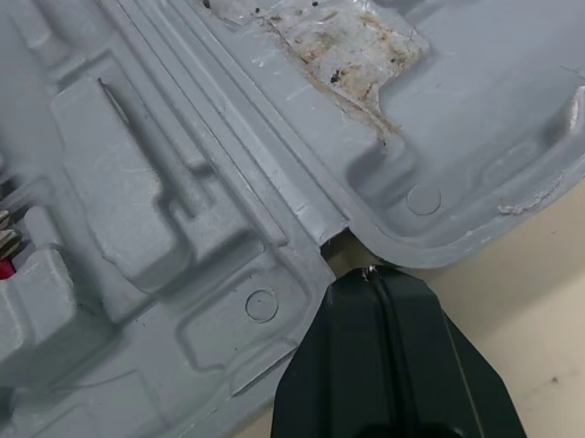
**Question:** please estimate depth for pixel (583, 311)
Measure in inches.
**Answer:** Approx. 3.9 inches.

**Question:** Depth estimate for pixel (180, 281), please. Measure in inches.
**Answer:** Approx. 4.4 inches.

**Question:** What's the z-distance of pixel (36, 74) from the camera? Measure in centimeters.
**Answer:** Approx. 15.7 centimeters.

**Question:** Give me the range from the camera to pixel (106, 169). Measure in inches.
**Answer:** Approx. 4.9 inches.

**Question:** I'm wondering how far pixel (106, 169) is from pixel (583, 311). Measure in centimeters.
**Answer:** Approx. 11.8 centimeters.

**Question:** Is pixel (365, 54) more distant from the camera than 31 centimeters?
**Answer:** No.

